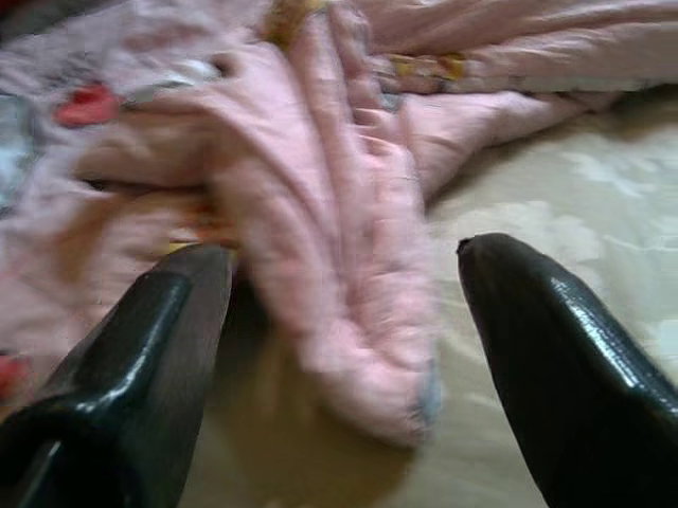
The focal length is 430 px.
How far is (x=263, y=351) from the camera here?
0.800 ft

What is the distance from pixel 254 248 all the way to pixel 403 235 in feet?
0.309

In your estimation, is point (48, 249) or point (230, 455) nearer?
point (230, 455)

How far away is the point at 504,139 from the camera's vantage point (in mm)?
358

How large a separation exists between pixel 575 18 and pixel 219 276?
417mm

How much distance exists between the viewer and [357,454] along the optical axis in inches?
8.45

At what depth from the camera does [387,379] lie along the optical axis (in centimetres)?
20.8

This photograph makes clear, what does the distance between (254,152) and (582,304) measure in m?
0.197

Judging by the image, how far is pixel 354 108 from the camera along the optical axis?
338 mm

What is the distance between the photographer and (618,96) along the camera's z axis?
395 millimetres

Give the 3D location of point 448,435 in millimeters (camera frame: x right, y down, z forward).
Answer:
(58, 94, 215)

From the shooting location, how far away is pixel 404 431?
20.2cm

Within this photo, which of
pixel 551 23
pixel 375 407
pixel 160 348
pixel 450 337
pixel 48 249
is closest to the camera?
pixel 160 348

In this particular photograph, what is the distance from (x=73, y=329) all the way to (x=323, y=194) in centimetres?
15.2

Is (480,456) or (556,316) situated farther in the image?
(480,456)

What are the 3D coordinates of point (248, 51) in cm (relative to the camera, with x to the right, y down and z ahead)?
(-6.6, -15.2, 32.5)

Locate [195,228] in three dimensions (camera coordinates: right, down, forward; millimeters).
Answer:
(-77, -12, 236)

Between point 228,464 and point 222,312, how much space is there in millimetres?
164

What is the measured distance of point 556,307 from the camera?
2.60 inches

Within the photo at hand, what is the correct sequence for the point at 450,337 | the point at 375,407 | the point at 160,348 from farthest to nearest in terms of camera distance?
the point at 450,337, the point at 375,407, the point at 160,348

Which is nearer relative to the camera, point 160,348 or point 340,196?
point 160,348

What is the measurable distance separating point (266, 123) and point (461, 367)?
7.00 inches

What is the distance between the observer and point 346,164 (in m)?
0.272
